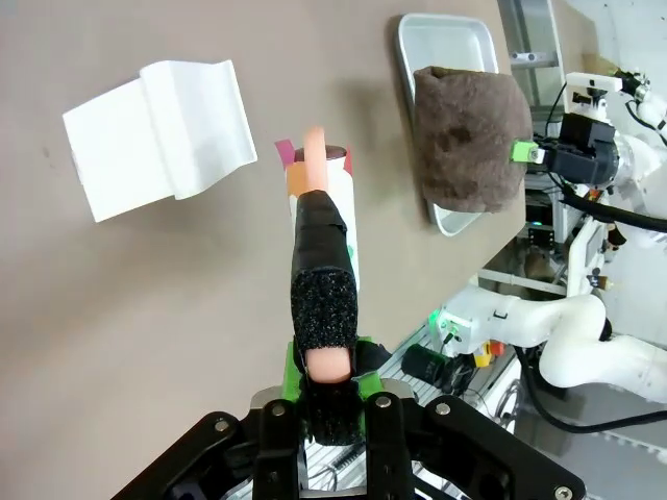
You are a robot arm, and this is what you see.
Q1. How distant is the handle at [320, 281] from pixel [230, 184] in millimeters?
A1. 292

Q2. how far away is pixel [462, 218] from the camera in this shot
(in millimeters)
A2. 639

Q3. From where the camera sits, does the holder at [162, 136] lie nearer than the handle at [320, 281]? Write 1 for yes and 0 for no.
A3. 0

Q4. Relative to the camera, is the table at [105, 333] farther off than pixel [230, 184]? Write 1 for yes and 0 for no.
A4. 0

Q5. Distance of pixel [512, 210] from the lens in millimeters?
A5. 832

